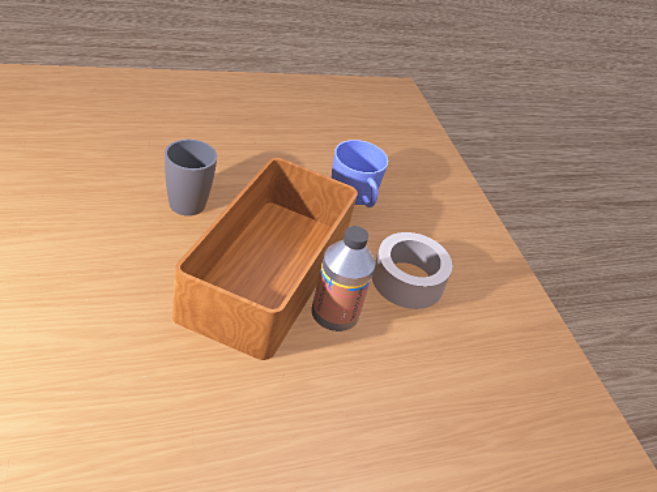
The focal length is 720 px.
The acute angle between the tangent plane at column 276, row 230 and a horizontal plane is 0°.
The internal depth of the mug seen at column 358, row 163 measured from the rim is 2.7 inches.
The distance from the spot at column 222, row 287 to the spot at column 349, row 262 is 7.6 inches.
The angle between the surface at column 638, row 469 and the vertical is 90°.
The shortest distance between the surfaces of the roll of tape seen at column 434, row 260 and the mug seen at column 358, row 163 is 3.2 inches.
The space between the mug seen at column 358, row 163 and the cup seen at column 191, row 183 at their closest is 7.6 inches.
